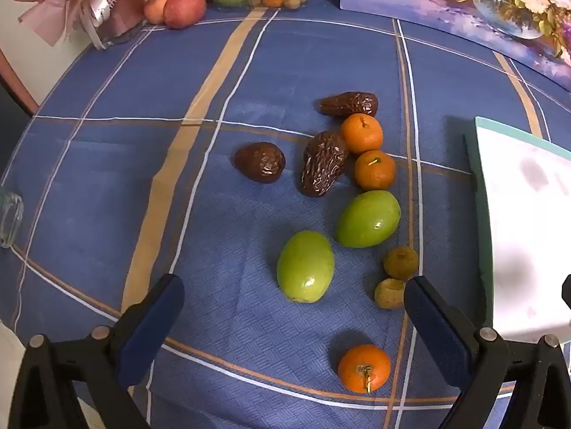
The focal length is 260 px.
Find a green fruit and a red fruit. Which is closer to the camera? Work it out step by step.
Green fruit: pixel (307, 261), depth ≈ 16.9 cm
Red fruit: pixel (185, 8), depth ≈ 32.6 cm
Depths: 16.9 < 32.6
Closer: green fruit
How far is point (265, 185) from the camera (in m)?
0.229
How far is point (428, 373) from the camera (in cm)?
15.5
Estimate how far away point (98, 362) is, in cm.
4.7
